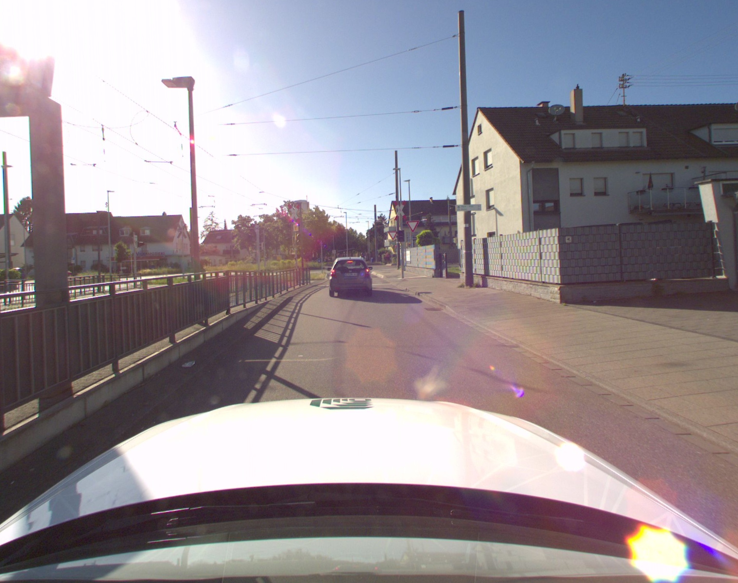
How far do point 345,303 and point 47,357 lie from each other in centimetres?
978

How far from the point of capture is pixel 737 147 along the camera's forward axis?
2435 cm

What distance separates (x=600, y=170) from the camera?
75.3 ft

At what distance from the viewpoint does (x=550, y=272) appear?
10463 millimetres

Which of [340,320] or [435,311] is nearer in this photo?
[340,320]

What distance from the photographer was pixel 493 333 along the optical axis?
771 centimetres

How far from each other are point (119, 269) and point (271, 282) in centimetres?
6174

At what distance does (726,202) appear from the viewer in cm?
1047

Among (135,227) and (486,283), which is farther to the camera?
(135,227)

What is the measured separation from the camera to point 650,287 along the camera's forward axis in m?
10.3

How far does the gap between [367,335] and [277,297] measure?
7.19 meters

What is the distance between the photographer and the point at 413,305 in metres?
11.7

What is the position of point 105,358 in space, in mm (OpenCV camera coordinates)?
(-2808, 707, 3808)

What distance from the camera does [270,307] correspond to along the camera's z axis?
35.1ft

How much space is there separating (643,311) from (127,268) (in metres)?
64.7

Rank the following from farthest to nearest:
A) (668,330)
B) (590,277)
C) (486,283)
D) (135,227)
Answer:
(135,227) > (486,283) > (590,277) > (668,330)

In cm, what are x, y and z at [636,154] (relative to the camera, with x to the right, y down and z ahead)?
(1565, -806, 2299)

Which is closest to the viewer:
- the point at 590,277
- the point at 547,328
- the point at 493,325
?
the point at 547,328

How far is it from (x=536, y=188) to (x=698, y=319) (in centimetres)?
1702

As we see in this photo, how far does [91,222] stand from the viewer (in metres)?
64.3

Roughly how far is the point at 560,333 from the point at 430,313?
11.9 feet

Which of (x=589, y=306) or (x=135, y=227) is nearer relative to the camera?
(x=589, y=306)

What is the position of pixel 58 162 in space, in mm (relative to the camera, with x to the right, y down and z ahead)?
(-2934, -1198, 3181)
